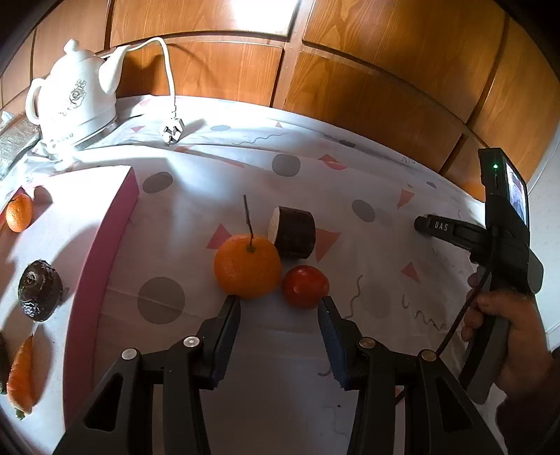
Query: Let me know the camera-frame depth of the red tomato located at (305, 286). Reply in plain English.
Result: The range from the camera to the red tomato located at (305, 286) is 5.0in.
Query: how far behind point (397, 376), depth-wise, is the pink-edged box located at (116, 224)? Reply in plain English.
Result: The distance from the camera to the pink-edged box located at (116, 224) minus the distance to point (397, 376) comes out to 2.4in.
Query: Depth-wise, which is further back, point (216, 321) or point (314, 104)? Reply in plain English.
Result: Of the two, point (216, 321) and point (314, 104), the farther is point (314, 104).
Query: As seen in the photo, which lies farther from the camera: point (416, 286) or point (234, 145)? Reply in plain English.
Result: Of point (416, 286) and point (234, 145), the one with the larger depth is point (234, 145).
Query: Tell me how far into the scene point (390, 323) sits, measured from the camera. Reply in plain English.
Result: Seen from the camera, point (390, 323) lies at a depth of 5.7in.
